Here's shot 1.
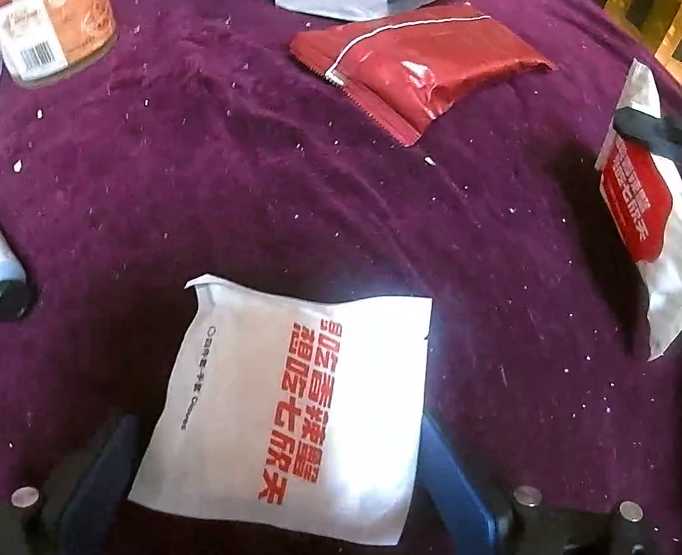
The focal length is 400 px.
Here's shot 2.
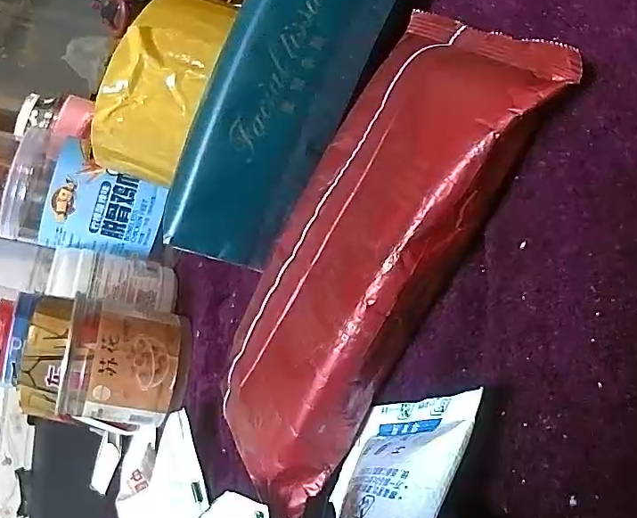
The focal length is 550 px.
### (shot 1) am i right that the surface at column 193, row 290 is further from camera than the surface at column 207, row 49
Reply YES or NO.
NO

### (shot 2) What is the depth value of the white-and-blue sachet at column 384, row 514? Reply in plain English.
Its depth is about 4.1 inches.

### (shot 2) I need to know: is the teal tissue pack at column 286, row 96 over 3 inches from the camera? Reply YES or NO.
YES

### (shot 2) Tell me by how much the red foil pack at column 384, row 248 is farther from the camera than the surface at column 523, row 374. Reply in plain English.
About 1.1 inches further away.

